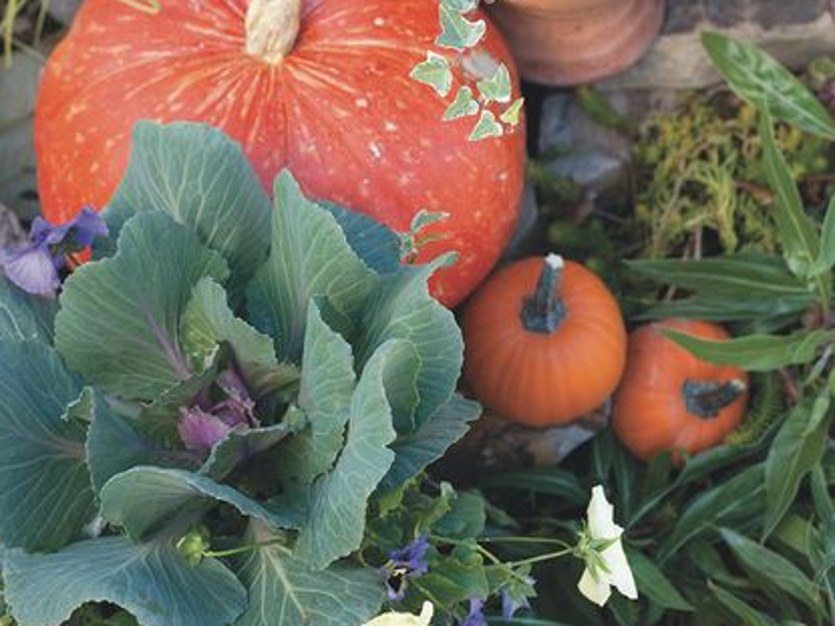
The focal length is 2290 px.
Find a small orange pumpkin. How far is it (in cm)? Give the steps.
Position in the image: (544, 341)
Edges: (542, 427), (546, 256)
Apparent size = √((546 - 542)² + (427 - 256)²) = 171 px
Physical size ≈ 12.4 cm
Distance = focal length · physical size / apparent size = 2290 · 12.4 / 171 = 166.1 cm
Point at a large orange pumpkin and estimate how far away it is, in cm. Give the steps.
Position in the image: (284, 75)
Edges: (79, 19), (522, 143)
Apparent size = √((522 - 79)² + (143 - 19)²) = 460 px
Physical size ≈ 32.4 cm
Distance = focal length · physical size / apparent size = 2290 · 32.4 / 460 = 161.3 cm
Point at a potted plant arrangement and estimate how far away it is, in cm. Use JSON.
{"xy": [220, 480], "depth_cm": 135.6}
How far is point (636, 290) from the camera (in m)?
1.781
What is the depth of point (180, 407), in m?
1.363
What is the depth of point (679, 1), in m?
1.804
